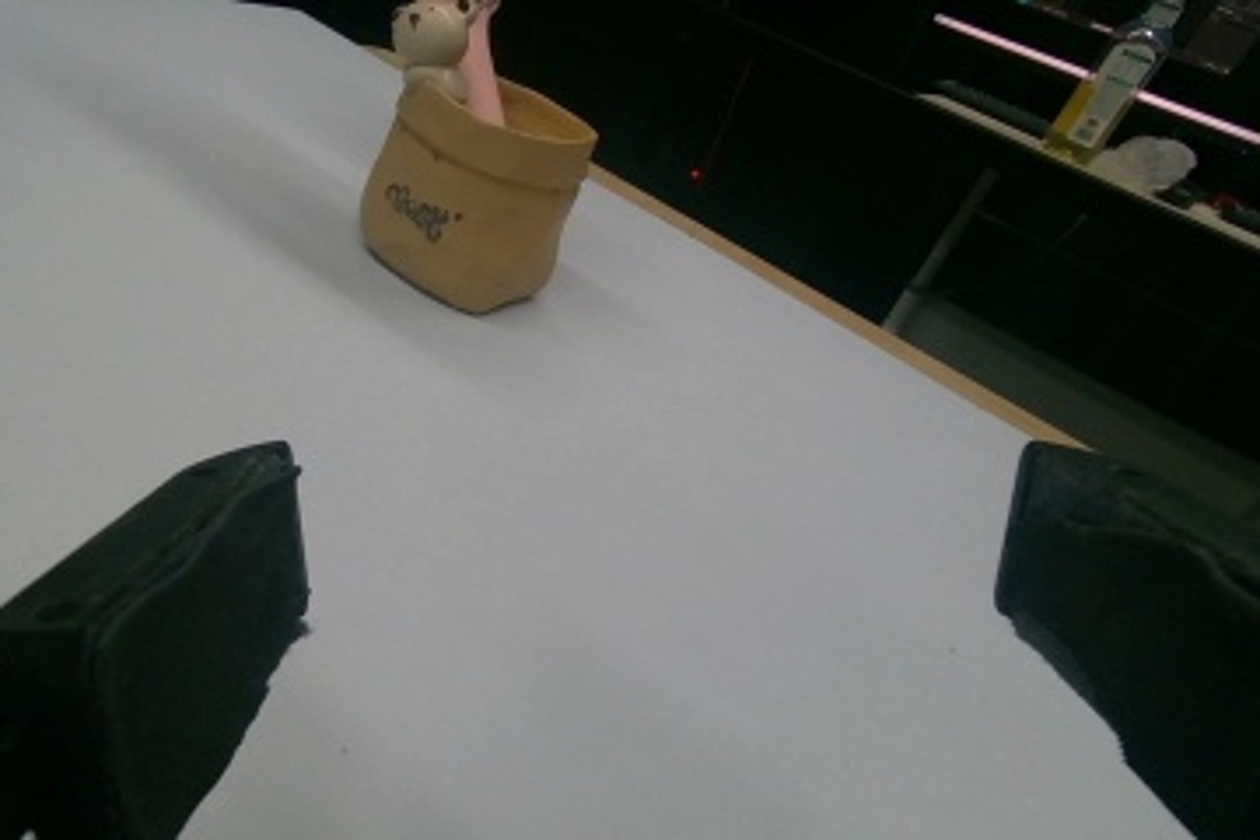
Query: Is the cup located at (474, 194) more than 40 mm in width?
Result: yep
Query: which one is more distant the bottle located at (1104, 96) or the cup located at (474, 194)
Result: The farther one is the bottle.
